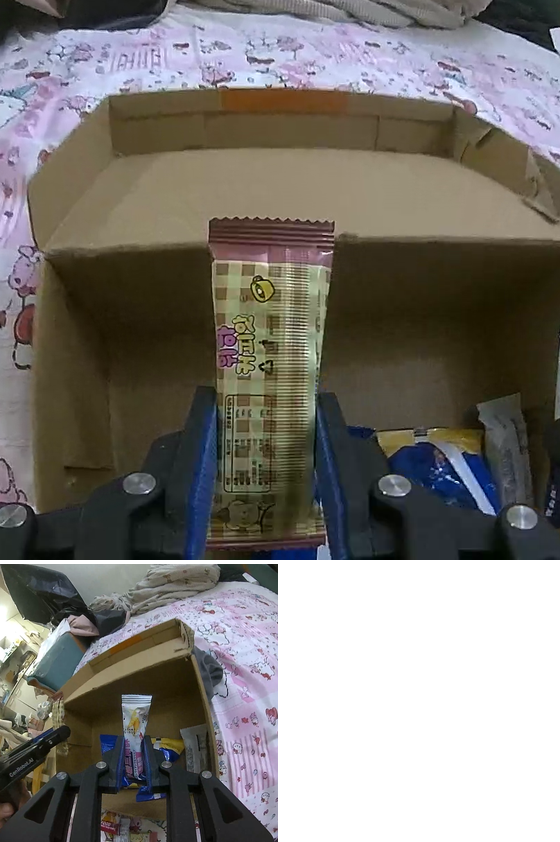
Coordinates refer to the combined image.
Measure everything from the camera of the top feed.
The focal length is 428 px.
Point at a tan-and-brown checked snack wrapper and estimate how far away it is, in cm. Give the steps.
Pixel: (269, 386)
Edges: (216, 382), (317, 382)
Apparent size = 317 - 216 = 101 px
Actual size: about 2.8 cm
Distance from the camera = focal length * actual size / apparent size = 428 * 2.8 / 101 = 11.9 cm
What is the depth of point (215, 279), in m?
0.118
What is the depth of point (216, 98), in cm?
29.3
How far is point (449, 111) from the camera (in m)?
0.318
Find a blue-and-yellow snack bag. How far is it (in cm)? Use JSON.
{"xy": [435, 462], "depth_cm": 20.8}
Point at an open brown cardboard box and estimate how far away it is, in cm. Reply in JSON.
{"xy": [82, 379], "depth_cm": 18.6}
